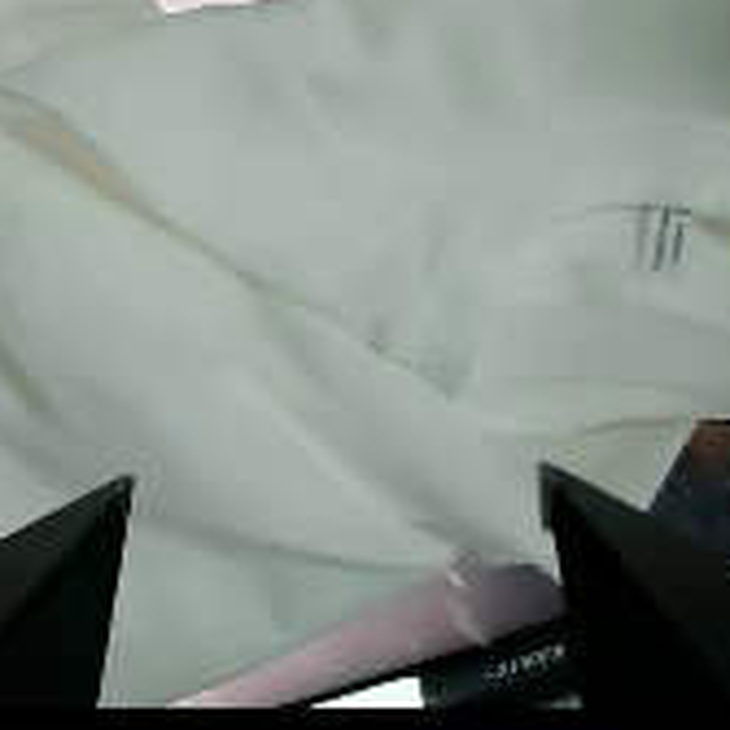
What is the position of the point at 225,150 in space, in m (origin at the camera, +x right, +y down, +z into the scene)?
(-0.039, -0.059, 0.289)

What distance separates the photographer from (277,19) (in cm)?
28.9

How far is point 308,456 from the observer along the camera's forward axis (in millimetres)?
306

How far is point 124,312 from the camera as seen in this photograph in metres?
0.274

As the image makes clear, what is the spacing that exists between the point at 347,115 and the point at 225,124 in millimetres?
38

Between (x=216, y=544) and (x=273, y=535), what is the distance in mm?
17

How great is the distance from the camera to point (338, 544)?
314mm

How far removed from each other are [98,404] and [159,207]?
0.056m

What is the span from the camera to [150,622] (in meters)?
0.294

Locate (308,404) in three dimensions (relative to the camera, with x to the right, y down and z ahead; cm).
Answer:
(-1.7, 1.1, 30.6)

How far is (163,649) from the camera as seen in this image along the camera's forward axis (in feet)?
0.975

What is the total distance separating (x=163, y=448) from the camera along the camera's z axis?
0.285 meters

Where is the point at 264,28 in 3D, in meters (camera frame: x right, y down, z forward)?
(-0.028, -0.093, 0.288)

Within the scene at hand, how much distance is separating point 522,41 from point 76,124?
142mm

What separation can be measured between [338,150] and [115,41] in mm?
70

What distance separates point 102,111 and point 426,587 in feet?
0.573

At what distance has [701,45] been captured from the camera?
0.360 metres

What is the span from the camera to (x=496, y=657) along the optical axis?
35.0 centimetres
